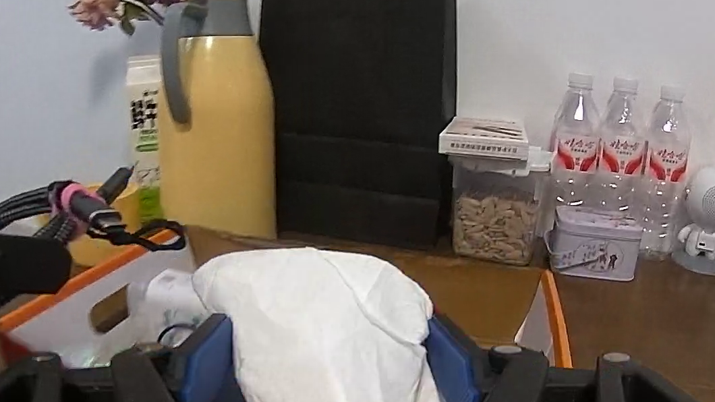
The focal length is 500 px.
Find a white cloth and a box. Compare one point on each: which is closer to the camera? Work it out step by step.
White cloth: pixel (334, 378), depth ≈ 11.4 cm
Box: pixel (597, 244), depth ≈ 50.3 cm
Comparison: 11.4 < 50.3
Closer: white cloth
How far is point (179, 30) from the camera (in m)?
0.460
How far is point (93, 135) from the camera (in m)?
0.929
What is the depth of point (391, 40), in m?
0.562
